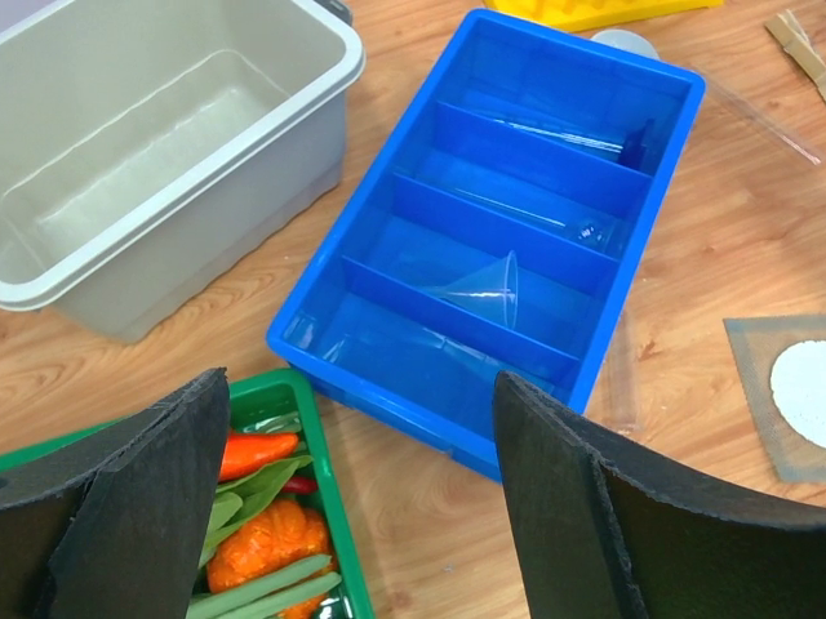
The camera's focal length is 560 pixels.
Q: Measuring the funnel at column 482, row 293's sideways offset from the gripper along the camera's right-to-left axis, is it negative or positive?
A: Negative.
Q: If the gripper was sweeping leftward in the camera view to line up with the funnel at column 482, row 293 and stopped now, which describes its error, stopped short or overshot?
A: Overshot.
